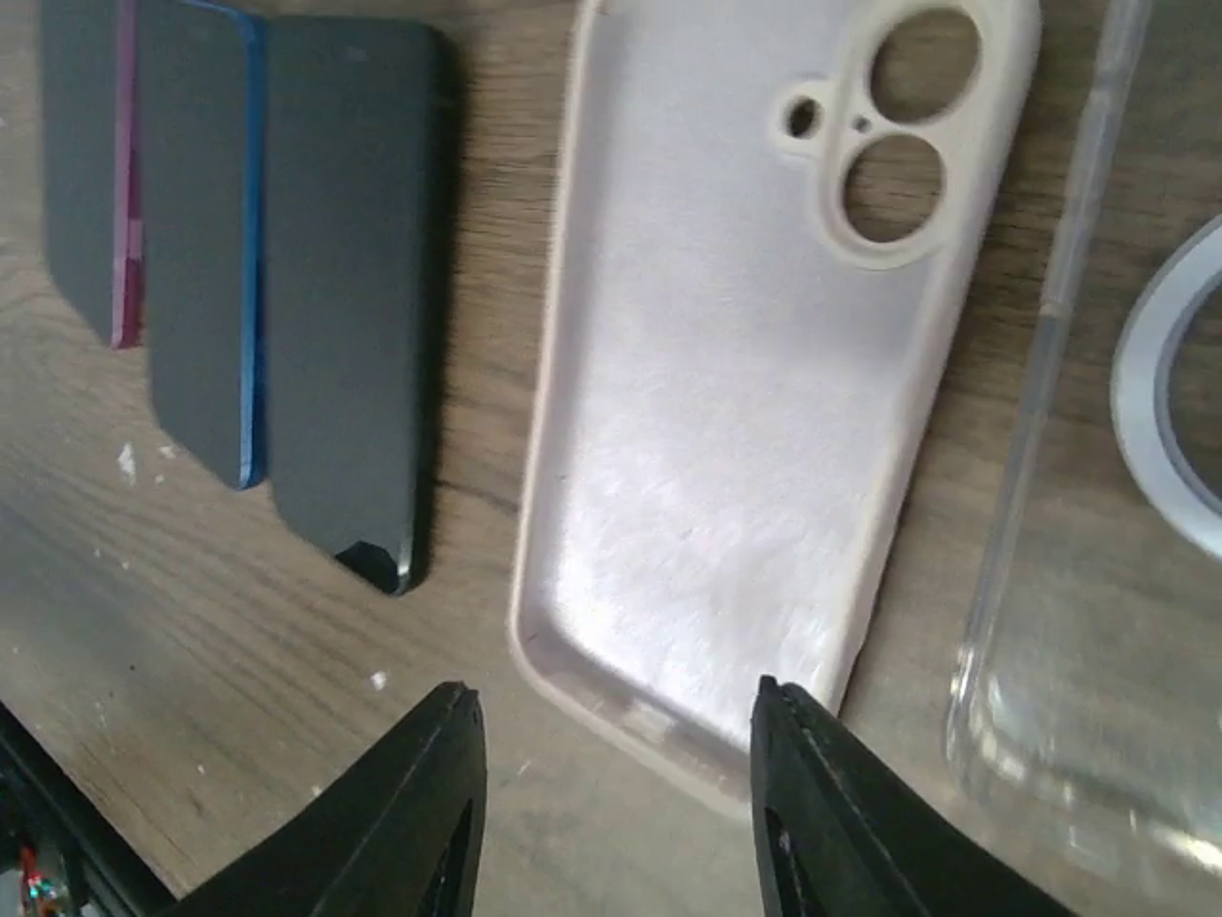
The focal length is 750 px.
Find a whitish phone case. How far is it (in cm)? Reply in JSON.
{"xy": [745, 354], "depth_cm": 14.1}
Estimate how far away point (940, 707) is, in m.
0.132
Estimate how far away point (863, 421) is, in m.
0.130
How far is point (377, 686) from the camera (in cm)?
24.1
